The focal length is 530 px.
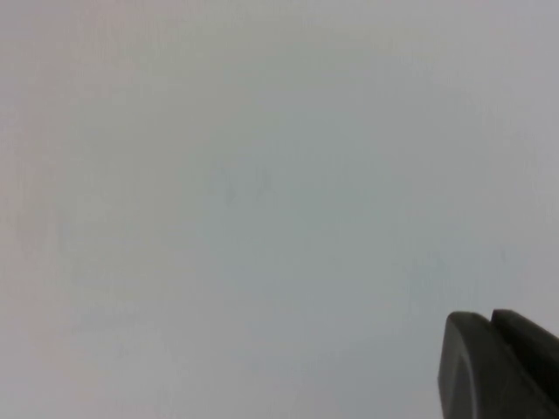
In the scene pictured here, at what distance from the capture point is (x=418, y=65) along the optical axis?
36.7 cm

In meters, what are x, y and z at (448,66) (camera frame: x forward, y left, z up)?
(0.367, -0.114, 0.102)

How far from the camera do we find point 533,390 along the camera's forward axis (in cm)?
8.3

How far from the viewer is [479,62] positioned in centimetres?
36.7

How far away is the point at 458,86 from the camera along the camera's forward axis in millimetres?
368

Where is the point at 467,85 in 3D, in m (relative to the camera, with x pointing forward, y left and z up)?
(0.368, -0.128, 0.089)

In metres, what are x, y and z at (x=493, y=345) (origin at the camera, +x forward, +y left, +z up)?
(0.096, -0.038, -0.023)

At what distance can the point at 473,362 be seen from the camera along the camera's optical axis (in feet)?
0.303

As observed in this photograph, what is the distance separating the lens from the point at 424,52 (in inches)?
14.41

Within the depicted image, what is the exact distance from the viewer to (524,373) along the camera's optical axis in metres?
0.088

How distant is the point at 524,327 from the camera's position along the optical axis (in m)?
0.105

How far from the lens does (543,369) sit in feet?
0.303
